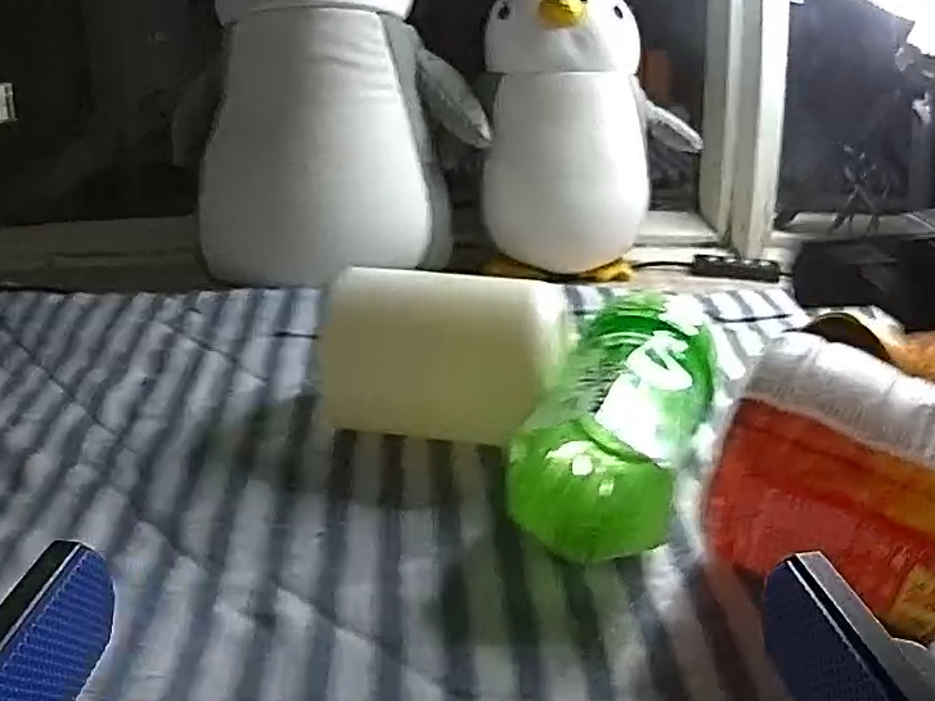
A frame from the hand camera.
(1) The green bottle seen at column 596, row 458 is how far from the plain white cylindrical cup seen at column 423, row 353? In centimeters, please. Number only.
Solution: 9.6
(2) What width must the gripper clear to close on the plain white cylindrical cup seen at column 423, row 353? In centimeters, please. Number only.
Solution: 7.1
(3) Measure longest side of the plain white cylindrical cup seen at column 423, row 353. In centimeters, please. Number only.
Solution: 10.0
